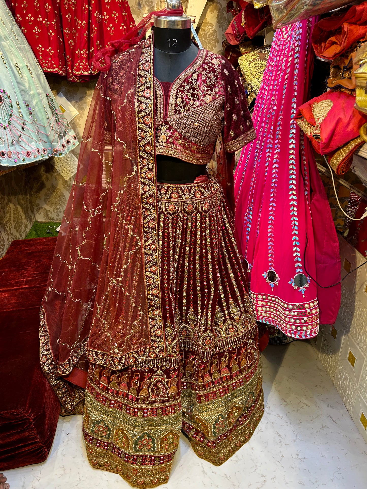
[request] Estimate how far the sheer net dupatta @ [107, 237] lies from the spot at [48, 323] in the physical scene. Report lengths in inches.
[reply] 17.7 inches
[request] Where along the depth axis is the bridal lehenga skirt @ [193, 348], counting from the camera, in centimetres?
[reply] 182.7 centimetres
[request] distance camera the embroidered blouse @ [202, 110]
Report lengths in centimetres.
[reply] 162.8 centimetres
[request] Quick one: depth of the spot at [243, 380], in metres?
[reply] 1.874 metres
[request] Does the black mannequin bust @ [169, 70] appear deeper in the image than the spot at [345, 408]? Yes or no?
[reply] no
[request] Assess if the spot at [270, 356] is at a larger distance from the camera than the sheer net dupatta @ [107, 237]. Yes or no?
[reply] yes
